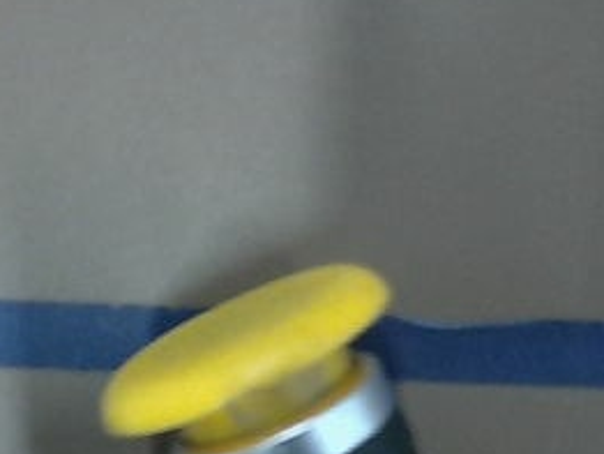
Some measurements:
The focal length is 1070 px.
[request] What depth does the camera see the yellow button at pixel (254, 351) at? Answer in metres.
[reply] 0.122 m
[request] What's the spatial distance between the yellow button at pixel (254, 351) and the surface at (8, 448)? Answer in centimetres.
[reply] 5.5 cm
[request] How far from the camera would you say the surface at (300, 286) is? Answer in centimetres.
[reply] 13.2 cm
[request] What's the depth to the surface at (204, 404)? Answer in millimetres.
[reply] 122 mm
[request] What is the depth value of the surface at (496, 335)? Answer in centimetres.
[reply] 15.1 cm
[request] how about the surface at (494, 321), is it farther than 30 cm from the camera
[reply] no
